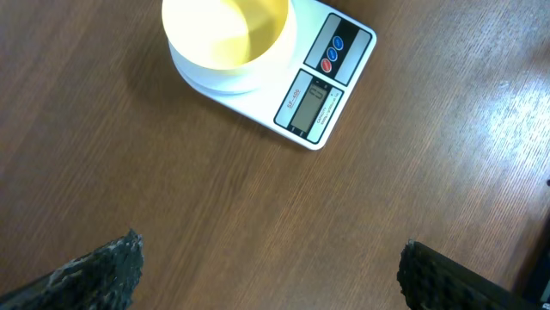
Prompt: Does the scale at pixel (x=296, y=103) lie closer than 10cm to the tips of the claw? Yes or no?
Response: No.

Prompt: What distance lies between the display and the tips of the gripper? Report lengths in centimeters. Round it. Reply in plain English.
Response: Approximately 24cm.

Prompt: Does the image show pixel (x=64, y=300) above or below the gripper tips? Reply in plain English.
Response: Pixel (x=64, y=300) appears below the gripper tips in the image.

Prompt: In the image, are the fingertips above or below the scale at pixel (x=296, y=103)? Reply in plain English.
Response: In the image, the fingertips are below the scale at pixel (x=296, y=103).

